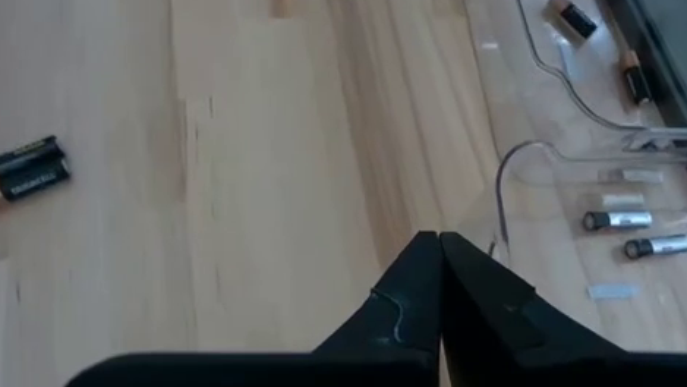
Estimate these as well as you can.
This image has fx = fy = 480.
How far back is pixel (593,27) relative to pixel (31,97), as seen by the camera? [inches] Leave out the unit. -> 3.3
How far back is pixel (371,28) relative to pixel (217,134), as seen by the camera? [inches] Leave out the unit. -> 1.9
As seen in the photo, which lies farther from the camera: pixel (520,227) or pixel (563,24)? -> pixel (563,24)
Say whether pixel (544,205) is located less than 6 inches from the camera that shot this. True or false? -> False
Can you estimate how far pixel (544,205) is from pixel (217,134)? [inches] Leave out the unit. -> 9.2
